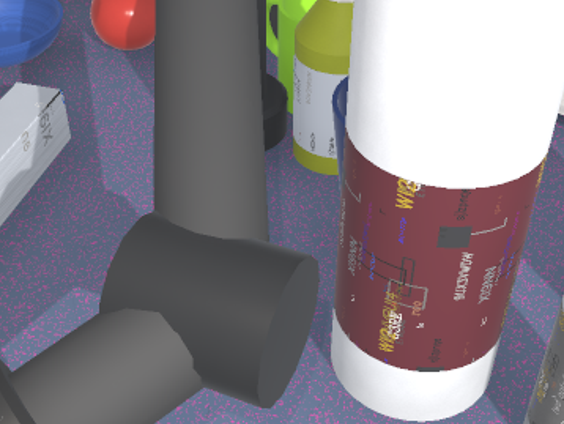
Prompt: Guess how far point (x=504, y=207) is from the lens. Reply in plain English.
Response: Point (x=504, y=207) sits about 36.6 cm away.

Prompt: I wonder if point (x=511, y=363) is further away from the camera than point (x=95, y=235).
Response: No

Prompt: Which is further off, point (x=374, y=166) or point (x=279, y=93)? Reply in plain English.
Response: My answer is point (x=279, y=93).

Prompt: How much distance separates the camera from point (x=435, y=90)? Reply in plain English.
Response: Looks like 32.7 cm.

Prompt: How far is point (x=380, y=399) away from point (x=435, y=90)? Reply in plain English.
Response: Looks like 18.8 cm.

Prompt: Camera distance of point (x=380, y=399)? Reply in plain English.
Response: 45.0 cm, roughly.

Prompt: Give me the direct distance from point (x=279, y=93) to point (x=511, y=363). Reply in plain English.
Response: approx 25.3 cm

